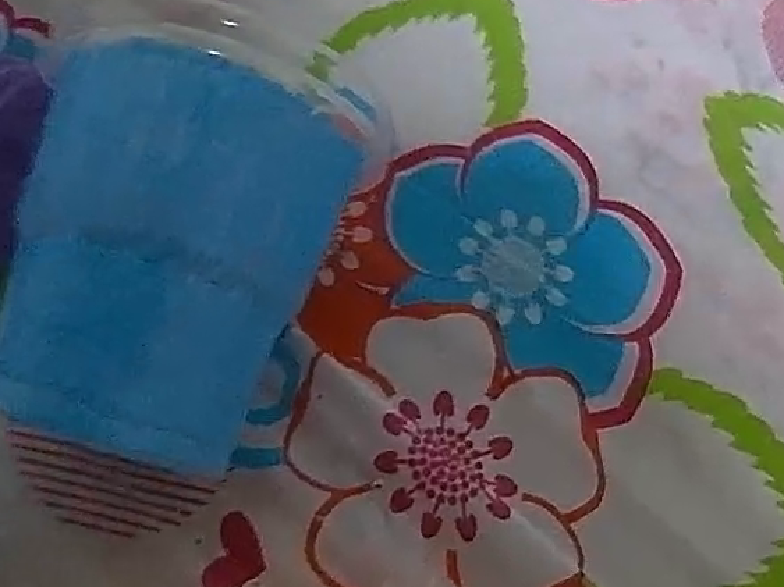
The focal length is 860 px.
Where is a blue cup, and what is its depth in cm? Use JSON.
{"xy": [197, 167], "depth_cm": 14.6}
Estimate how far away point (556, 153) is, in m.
0.206
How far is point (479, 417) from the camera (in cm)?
19.0
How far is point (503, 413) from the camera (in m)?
0.189
